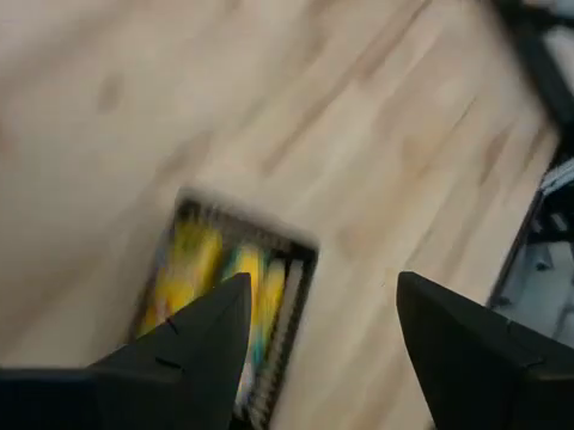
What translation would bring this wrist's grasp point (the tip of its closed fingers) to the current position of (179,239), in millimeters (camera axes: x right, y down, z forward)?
(-86, -3, 160)

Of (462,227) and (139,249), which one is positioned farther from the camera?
(462,227)

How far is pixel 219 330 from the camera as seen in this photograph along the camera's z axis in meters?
0.073

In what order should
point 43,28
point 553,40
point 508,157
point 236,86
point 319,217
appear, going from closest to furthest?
point 43,28, point 236,86, point 319,217, point 508,157, point 553,40

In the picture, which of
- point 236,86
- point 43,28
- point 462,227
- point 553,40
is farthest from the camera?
point 553,40

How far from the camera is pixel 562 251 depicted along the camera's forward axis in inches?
83.56

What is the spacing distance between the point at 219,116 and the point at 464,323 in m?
0.280

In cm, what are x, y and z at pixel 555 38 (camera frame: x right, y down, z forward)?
(41.8, -27.5, 59.4)

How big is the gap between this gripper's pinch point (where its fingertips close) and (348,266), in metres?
0.271

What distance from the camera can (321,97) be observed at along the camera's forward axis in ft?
1.225

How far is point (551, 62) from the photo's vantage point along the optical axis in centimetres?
58.1

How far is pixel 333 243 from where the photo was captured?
1.203ft

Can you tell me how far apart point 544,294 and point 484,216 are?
1.995 meters

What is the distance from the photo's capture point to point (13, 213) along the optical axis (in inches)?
9.60

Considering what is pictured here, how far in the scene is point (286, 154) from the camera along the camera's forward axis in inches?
13.69

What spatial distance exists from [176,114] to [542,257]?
227.2 centimetres

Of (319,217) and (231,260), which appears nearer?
(231,260)

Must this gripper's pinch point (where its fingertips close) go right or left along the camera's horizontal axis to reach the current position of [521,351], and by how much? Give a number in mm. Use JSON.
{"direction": "right", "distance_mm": 27}

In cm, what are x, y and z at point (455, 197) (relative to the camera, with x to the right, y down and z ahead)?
(20.3, -2.1, 46.5)

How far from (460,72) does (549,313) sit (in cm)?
213.3

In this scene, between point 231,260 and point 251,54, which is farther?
point 251,54

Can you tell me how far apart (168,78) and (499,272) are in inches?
18.09

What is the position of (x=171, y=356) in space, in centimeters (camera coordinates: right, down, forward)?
(-1.8, 2.2, 6.1)

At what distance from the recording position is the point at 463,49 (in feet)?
1.627

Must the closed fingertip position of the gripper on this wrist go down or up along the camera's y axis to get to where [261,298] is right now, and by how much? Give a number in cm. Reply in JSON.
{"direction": "down", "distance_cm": 4.0}

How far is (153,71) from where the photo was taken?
0.294 metres

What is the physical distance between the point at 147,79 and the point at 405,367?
14.38 inches
